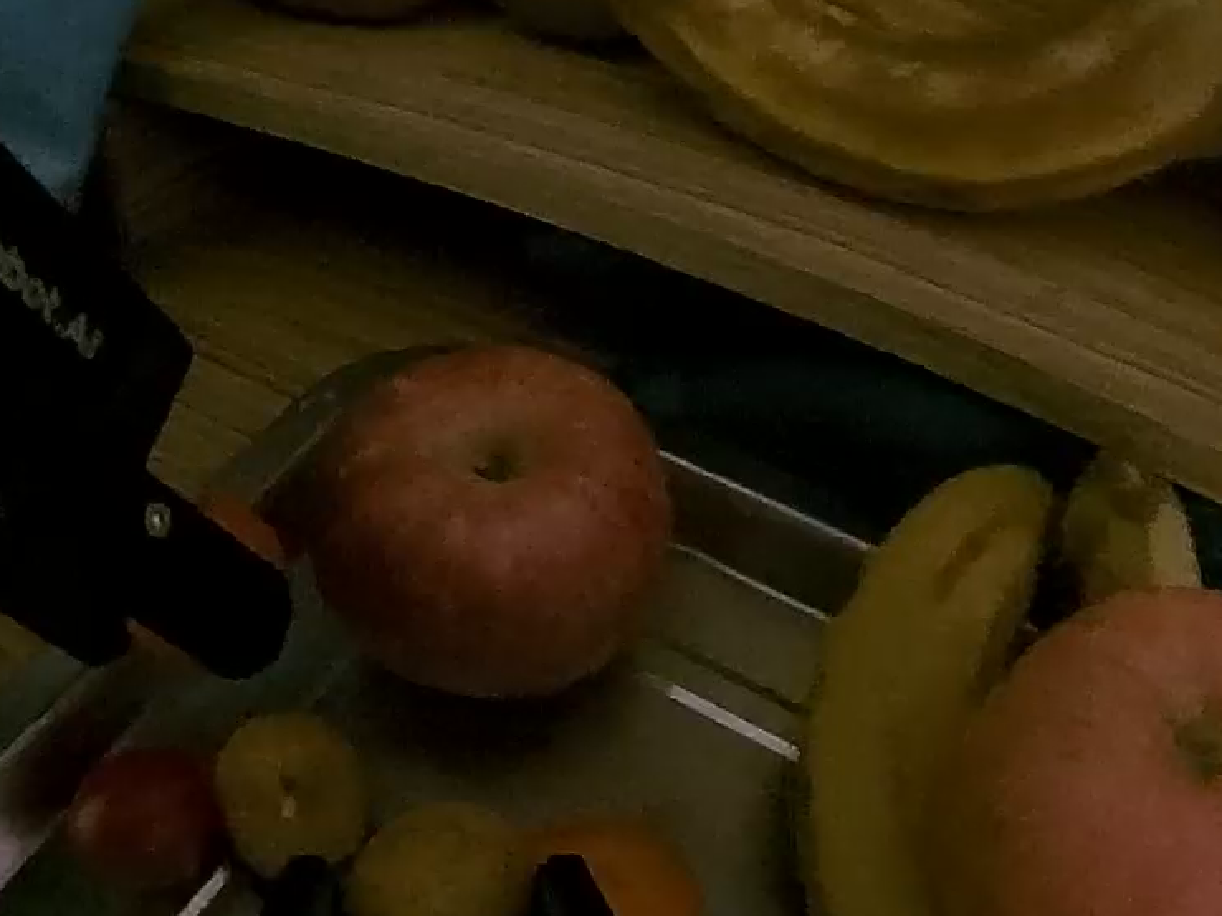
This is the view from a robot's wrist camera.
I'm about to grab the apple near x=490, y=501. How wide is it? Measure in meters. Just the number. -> 0.063
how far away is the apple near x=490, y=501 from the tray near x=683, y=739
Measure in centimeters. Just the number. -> 6.6
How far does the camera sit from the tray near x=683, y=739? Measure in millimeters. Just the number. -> 234
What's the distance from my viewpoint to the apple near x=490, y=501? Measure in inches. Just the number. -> 8.0
